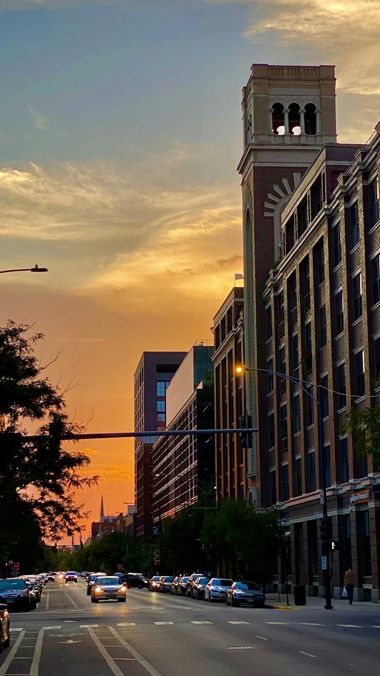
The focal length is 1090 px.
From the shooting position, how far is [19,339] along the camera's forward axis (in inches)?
1124

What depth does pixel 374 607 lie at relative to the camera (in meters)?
49.1

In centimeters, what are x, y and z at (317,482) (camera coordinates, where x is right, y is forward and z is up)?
(789, 6824, -897)

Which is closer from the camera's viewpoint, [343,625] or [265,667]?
[265,667]

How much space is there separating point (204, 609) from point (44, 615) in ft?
23.4

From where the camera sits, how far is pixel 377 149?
54.0m

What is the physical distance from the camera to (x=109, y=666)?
21043 mm

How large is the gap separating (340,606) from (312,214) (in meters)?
28.5

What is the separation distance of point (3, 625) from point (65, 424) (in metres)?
5.69

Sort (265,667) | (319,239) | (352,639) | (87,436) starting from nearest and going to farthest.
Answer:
(265,667)
(352,639)
(87,436)
(319,239)

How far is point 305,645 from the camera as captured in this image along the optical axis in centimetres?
2561

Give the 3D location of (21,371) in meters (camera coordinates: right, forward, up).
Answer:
(-4.34, 28.12, -0.87)

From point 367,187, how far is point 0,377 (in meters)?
33.0

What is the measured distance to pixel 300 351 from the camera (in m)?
71.8

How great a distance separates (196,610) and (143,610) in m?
3.24

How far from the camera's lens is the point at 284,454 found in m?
79.7

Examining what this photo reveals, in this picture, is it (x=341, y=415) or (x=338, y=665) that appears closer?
(x=338, y=665)

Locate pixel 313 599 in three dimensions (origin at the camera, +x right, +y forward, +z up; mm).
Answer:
(7107, 63604, -15059)

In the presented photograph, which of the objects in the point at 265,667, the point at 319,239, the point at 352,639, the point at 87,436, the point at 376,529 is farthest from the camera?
the point at 319,239

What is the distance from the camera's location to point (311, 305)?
68837 millimetres

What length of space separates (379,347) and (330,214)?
11039mm

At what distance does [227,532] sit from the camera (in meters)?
71.8

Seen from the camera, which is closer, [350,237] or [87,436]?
[87,436]
